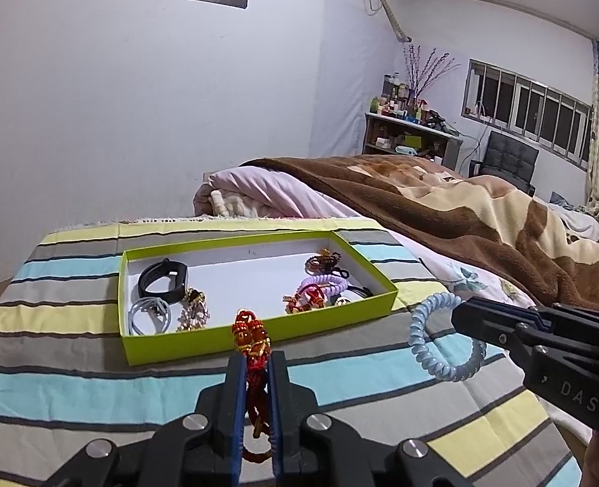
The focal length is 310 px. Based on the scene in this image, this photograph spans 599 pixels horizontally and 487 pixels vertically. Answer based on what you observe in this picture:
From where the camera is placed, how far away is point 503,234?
747 millimetres

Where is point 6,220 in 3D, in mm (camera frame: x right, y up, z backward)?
(-1091, 133, -801)

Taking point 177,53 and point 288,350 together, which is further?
point 177,53

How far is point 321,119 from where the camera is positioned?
77.90 inches

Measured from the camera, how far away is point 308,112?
1.867 metres

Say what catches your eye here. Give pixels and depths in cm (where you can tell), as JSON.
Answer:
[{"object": "brown blanket", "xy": [489, 219], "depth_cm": 75.0}, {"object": "black band", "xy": [162, 278]}, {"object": "coil", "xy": [438, 336], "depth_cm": 31.1}, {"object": "green tray", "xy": [191, 346], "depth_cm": 23.3}, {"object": "grey ring", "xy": [150, 314]}, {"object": "striped cloth", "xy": [81, 387], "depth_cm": 18.4}]

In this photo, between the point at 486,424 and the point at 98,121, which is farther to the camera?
the point at 98,121

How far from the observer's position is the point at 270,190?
0.720 meters

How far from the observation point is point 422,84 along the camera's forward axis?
2.354 m

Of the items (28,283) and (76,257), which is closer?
(28,283)

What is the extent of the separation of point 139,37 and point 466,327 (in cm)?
138.8

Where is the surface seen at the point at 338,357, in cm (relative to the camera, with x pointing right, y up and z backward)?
(3.8, -10.2, -27.1)

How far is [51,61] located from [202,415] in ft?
4.240

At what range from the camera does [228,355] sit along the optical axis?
25.2 cm

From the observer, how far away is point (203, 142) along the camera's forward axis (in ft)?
4.586

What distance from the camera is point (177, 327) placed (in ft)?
0.877

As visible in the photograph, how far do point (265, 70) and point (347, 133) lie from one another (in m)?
0.948

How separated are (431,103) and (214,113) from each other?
193.8 cm
